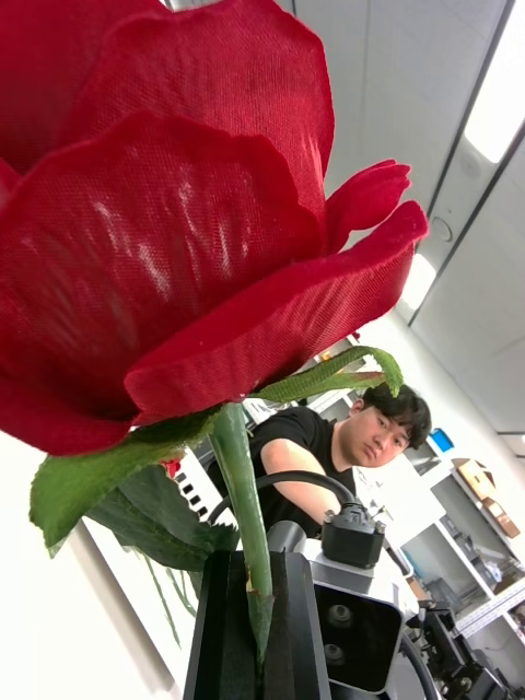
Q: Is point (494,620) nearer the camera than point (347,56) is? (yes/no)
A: no
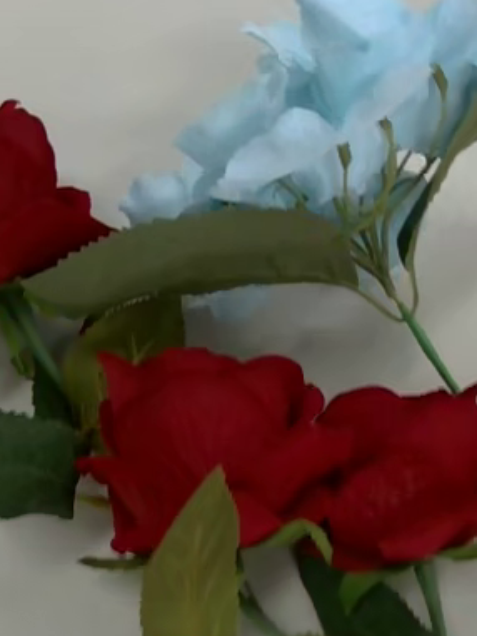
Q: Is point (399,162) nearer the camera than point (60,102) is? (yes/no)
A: yes
